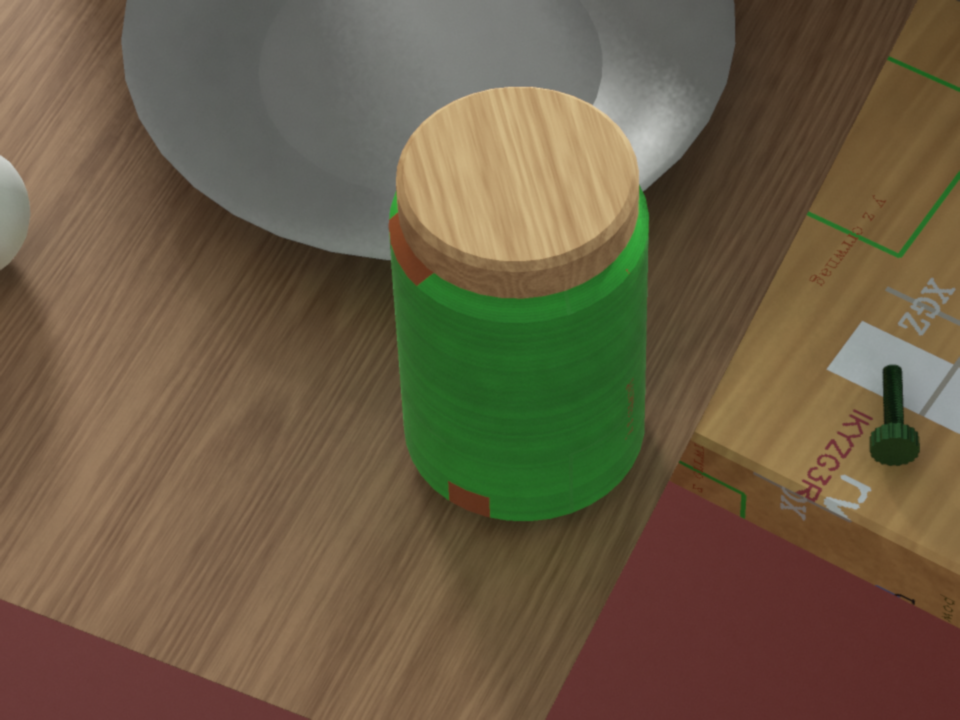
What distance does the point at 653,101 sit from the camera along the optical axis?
3.404 feet

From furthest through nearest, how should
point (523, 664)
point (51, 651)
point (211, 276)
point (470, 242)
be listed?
1. point (51, 651)
2. point (211, 276)
3. point (523, 664)
4. point (470, 242)

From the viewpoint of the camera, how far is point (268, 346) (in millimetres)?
999

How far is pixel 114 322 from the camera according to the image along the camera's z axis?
3.302ft

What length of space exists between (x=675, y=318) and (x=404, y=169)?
14.6 cm

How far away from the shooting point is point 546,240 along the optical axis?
2.851 feet

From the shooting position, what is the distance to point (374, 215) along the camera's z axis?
1016 millimetres

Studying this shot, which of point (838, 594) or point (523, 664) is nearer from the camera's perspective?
point (523, 664)

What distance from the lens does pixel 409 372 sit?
3.042 ft

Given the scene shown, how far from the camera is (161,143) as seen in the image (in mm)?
1019

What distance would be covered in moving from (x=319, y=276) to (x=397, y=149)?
0.053 meters

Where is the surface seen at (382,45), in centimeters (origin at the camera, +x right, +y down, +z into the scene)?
(-3.1, -10.1, 106.7)

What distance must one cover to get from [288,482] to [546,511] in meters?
0.078

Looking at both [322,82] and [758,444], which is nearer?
[758,444]

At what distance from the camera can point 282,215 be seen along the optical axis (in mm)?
1005

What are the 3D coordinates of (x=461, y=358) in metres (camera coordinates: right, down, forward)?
(-0.005, 0.000, 0.896)

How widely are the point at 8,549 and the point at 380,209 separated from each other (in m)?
0.158

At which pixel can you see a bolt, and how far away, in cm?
(894, 432), 95.7 cm
